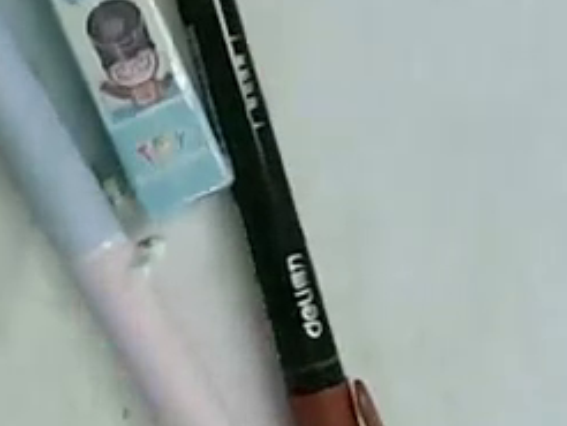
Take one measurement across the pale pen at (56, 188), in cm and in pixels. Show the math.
Physical span ~ 1.3 cm
Edge pixels: (29, 204), (91, 168)
Apparent span = sqrt((91 - 29)**2 + (204 - 168)**2) = 72 px
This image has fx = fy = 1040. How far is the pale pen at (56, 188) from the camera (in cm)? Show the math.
Distance from the camera = focal length * physical span / apparent span = 1040 * 1.3 / 72 = 18.8 cm
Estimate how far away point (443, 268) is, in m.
0.195
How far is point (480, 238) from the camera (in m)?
0.194
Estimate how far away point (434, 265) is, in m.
0.194
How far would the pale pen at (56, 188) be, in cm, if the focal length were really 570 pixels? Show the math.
Distance from the camera = focal length * physical span / apparent span = 570 * 1.3 / 72 = 10.3 cm
